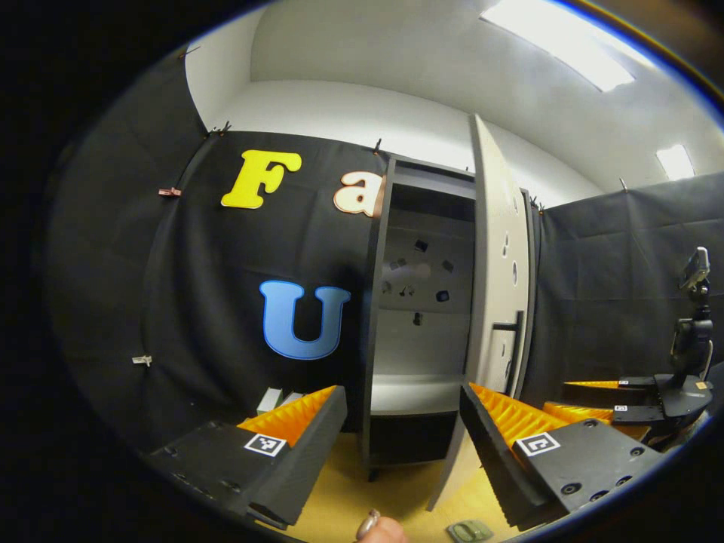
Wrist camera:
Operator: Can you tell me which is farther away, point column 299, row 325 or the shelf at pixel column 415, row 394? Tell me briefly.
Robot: Point column 299, row 325, by depth.
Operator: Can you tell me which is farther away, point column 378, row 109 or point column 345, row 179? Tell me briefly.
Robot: Point column 378, row 109, by depth.
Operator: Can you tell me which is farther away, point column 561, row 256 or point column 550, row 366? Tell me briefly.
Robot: Point column 561, row 256, by depth.
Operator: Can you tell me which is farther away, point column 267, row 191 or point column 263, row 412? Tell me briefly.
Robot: Point column 267, row 191, by depth.
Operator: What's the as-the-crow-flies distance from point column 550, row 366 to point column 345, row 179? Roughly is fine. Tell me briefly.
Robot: The distance is about 1451 mm.
